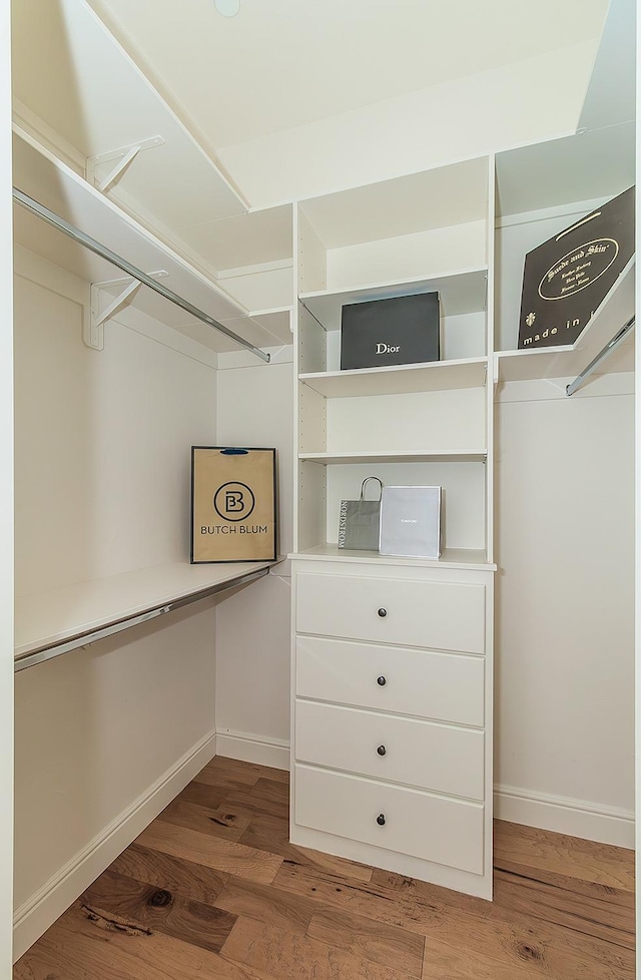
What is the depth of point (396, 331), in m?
1.673
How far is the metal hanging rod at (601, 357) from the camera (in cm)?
130.3
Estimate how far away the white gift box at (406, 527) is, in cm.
167.9
